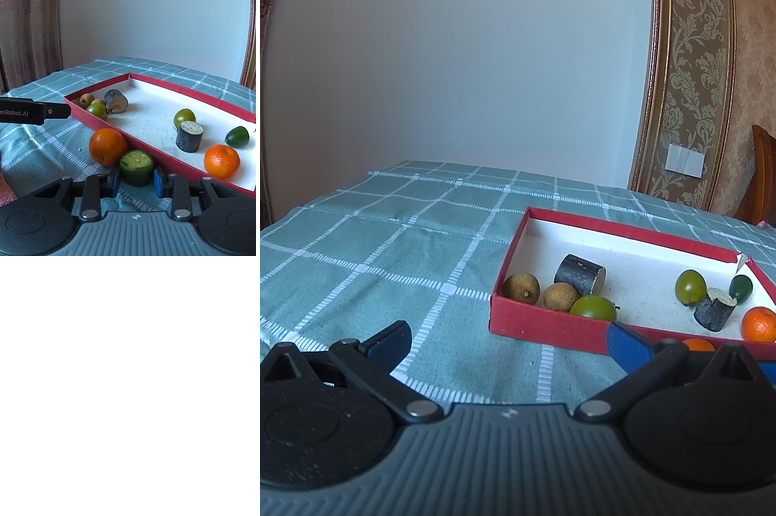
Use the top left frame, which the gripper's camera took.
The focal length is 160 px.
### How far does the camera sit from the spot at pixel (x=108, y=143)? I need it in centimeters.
Maybe 15.9 cm.

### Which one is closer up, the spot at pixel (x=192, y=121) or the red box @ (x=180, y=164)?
I'd say the red box @ (x=180, y=164).

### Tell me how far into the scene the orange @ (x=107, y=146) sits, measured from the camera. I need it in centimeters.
Depth: 15.8 cm.

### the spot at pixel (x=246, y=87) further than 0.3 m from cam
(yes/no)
Yes

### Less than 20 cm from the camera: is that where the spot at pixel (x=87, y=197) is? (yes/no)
Yes

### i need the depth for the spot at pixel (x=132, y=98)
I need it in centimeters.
Roughly 32.2 cm from the viewpoint.

